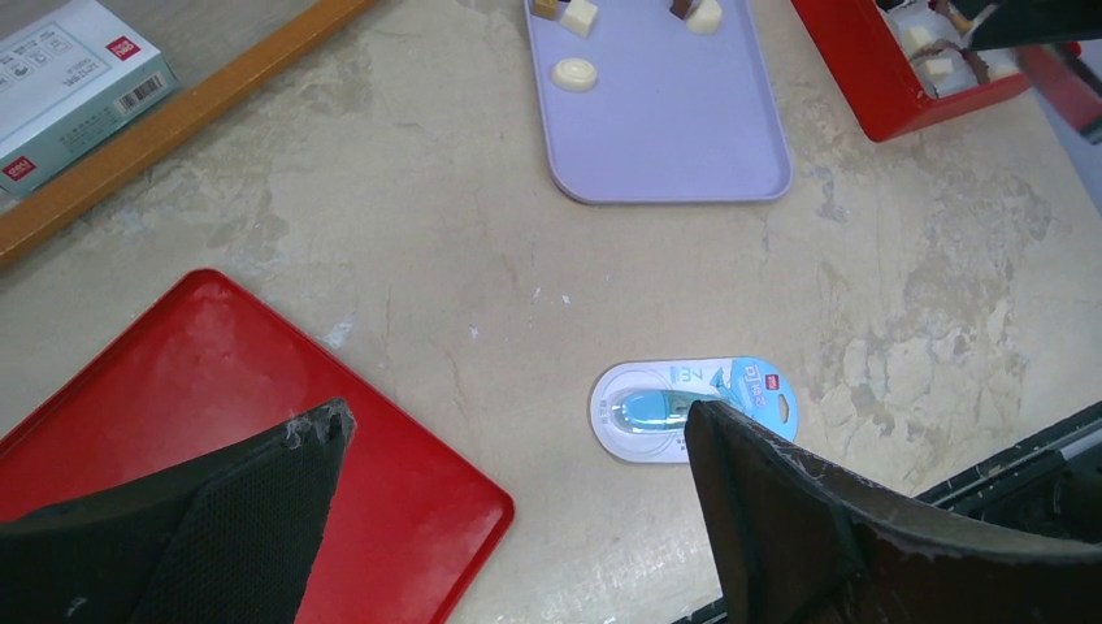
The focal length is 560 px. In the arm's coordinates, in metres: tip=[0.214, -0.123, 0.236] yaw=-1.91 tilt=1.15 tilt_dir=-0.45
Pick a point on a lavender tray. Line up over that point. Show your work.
Lavender tray: pixel (667, 137)
Going straight down, the gripper lands at: (457, 460)
Gap right in the image ≈ 0.155 m
Gap up in the image ≈ 0.266 m
Image right, in the arm's axes = (cos(yaw), sin(yaw)) = (cos(-1.91), sin(-1.91)) = (-0.333, -0.943)
Image up, in the arm's axes = (-sin(yaw), cos(yaw)) = (0.943, -0.333)
Move = gap right × image right + gap up × image up = 0.155 × (-0.333, -0.943) + 0.266 × (0.943, -0.333) = (0.199, -0.235) m
Target = tip + move = (0.214, -0.123) + (0.199, -0.235) = (0.413, -0.358) m
Distance to move = √(0.199² + (-0.235)²) = 0.308 m
Lined up to begin with (within 0.02 m)? 0.308 ≥ 0.02, so no
